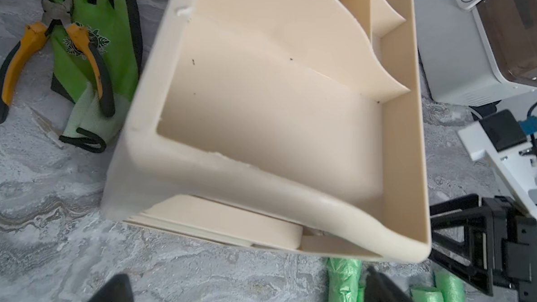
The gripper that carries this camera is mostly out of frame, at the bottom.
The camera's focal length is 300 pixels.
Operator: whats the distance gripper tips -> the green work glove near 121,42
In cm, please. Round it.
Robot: 34 cm.
